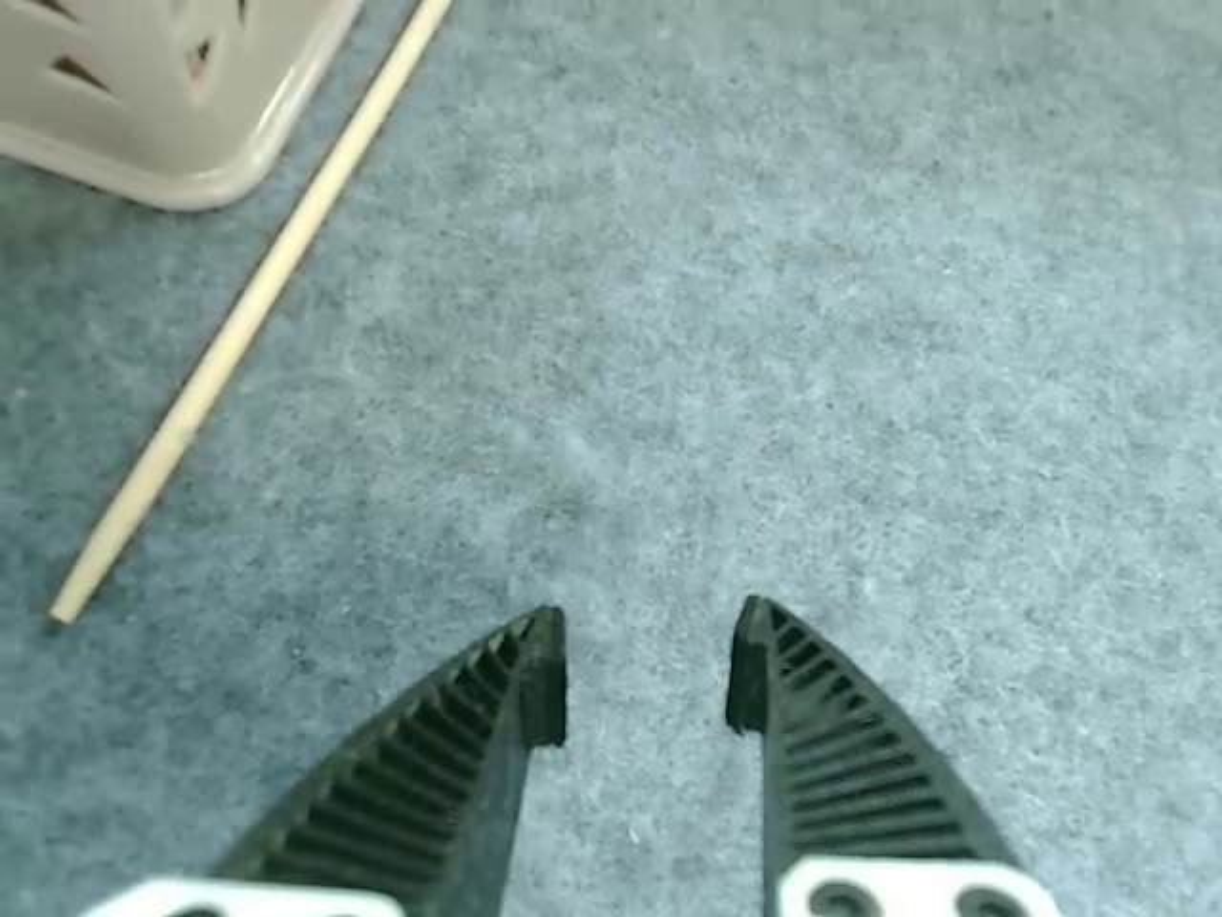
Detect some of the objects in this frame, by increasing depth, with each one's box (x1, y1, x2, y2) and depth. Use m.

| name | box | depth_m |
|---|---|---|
| wooden stick | [50, 0, 451, 625] | 0.159 |
| beige plastic basket | [0, 0, 363, 210] | 0.159 |

